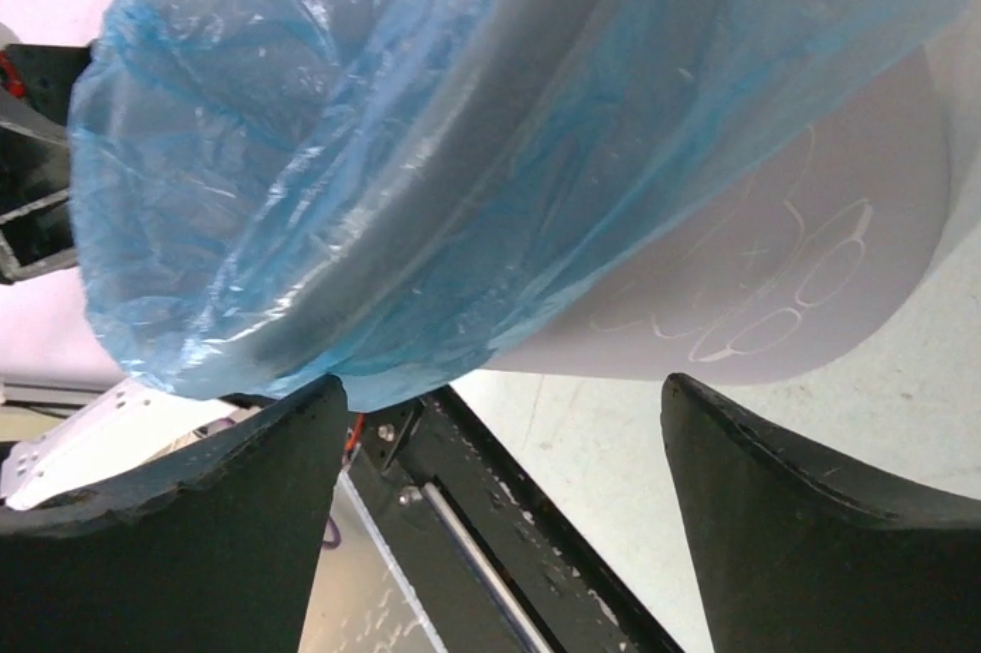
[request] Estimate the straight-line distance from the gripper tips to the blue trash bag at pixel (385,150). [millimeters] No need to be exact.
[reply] 72
